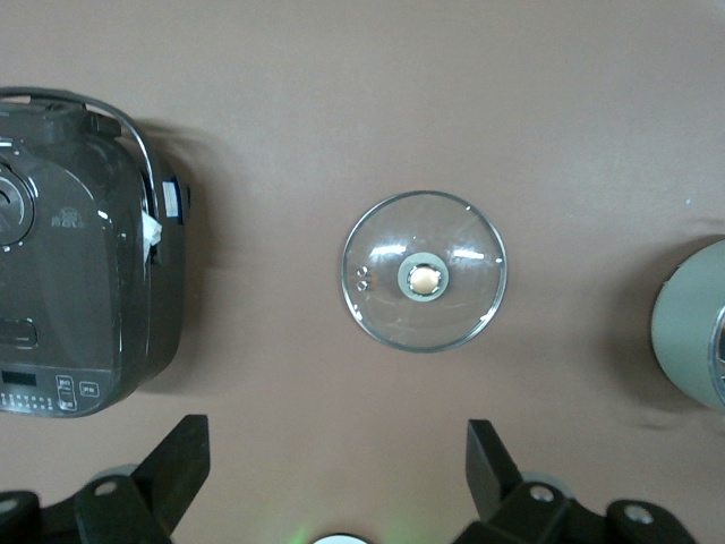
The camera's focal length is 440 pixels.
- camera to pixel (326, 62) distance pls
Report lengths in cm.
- It's 61.4 centimeters away.
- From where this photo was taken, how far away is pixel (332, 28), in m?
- 0.607 meters or so.
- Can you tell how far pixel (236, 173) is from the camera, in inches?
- Maybe 25.4 inches.
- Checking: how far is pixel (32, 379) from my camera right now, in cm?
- It's about 50.4 centimeters away.
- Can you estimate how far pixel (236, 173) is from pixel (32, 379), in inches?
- About 14.3 inches, straight-line.
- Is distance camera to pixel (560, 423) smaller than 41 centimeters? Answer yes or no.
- No.
